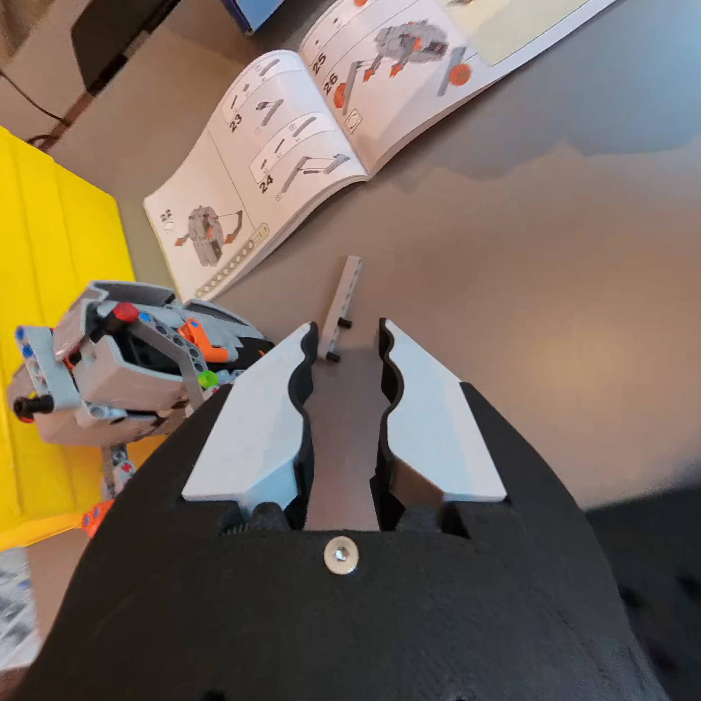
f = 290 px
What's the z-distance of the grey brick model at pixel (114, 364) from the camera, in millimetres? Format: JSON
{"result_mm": 110}

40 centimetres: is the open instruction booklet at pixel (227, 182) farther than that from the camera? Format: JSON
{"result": false}

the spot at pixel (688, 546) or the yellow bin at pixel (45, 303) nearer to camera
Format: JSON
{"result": "spot at pixel (688, 546)"}

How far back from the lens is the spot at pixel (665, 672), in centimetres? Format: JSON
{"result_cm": 12}

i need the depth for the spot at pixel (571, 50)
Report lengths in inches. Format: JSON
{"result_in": 6}

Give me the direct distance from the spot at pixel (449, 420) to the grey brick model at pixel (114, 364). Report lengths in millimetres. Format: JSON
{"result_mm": 120}

